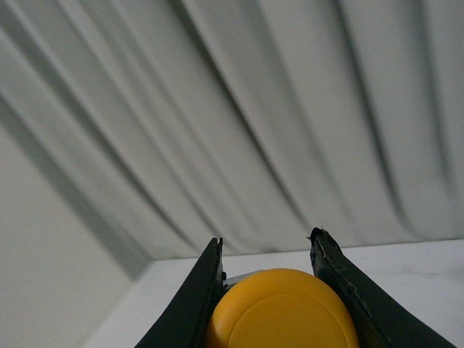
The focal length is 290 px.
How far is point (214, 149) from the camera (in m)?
0.52
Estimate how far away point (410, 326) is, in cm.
6.0
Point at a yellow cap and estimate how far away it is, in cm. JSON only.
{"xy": [287, 308], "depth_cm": 6.8}
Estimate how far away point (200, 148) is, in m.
0.53
